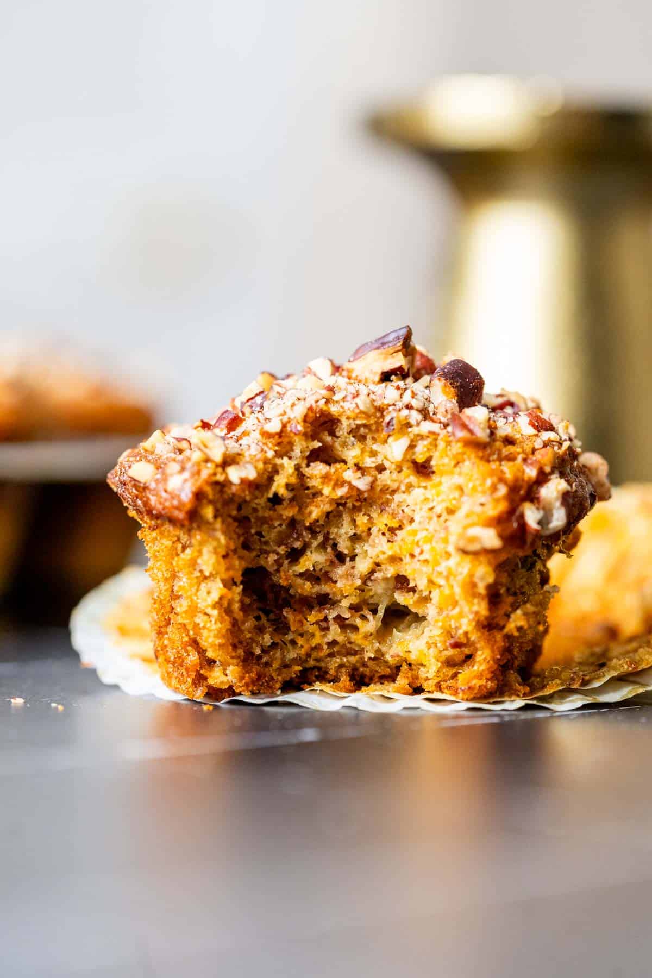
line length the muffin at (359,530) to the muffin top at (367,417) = 1.8 centimetres
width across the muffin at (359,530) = 6.7 centimetres
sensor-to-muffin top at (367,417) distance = 23.9 centimetres
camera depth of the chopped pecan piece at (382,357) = 24.8 centimetres
